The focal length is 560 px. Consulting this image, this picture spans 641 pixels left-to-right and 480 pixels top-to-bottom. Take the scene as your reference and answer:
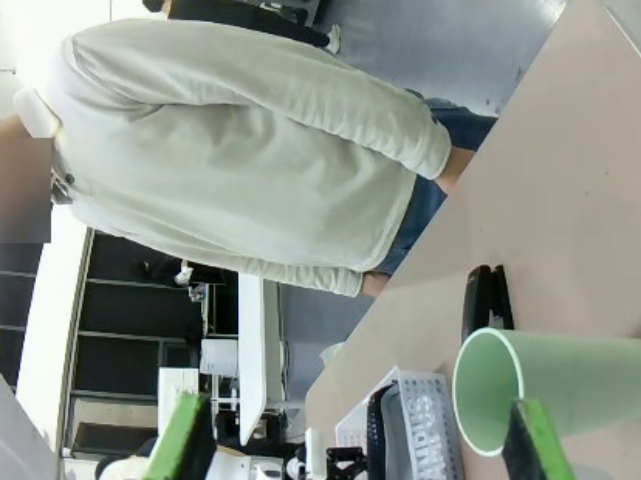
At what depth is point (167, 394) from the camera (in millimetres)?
4681

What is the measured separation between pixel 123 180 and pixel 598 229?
0.690 metres

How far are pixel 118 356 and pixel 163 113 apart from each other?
5.256m

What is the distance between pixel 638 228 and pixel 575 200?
0.092 m

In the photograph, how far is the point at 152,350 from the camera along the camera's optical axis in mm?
5589

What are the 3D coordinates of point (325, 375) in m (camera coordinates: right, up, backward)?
(0.012, -0.312, -1.260)

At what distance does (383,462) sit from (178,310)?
5.342m

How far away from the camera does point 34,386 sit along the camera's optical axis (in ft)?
16.766

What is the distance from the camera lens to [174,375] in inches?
193.38

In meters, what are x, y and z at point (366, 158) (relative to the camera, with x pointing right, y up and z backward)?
(0.074, 0.131, -0.891)

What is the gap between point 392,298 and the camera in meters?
0.921

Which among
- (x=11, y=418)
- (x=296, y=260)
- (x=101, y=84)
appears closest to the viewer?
(x=101, y=84)

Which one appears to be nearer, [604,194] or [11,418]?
[604,194]

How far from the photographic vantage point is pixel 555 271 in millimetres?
528

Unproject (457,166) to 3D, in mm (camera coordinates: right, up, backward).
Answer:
(216, 116, -859)

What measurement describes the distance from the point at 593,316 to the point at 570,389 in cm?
16.4

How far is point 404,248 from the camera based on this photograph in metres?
0.986

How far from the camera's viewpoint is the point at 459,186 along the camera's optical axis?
733 millimetres

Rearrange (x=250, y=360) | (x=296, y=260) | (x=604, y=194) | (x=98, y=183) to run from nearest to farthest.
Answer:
(x=604, y=194)
(x=98, y=183)
(x=296, y=260)
(x=250, y=360)

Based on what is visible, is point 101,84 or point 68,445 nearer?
point 101,84

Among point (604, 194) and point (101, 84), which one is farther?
point (101, 84)

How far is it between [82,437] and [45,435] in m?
0.410

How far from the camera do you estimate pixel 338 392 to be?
1154mm
